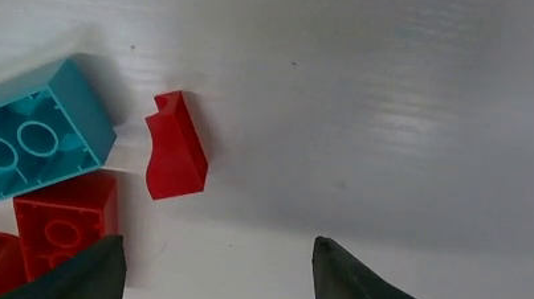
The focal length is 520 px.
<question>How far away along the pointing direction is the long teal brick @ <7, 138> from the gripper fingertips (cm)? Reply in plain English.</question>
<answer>Ignoring sideways offset, the long teal brick @ <7, 138> is ahead of the fingertips along the tool axis by 3 cm.</answer>
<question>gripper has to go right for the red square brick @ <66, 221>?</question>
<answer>No.</answer>
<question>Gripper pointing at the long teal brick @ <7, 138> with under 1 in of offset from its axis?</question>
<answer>No.</answer>
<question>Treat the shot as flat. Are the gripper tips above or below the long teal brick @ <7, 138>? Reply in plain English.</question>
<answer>In the shot, the gripper tips are below the long teal brick @ <7, 138>.</answer>
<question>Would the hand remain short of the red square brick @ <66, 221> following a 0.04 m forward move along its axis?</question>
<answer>No.</answer>
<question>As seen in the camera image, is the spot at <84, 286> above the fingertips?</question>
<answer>No.</answer>
